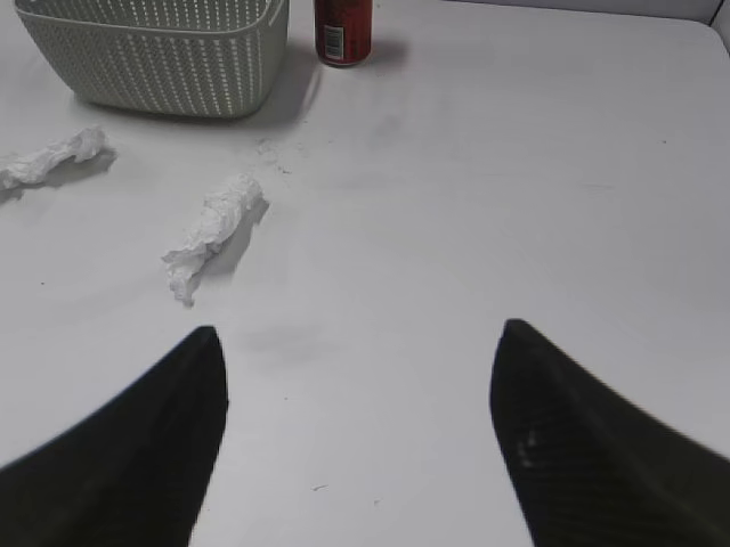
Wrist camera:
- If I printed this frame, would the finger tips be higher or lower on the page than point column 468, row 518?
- In the frame, the finger tips appear higher than point column 468, row 518.
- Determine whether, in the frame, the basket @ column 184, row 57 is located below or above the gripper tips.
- In the frame, the basket @ column 184, row 57 is above the gripper tips.
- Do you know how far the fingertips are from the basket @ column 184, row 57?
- About 15.0 inches from the basket @ column 184, row 57.
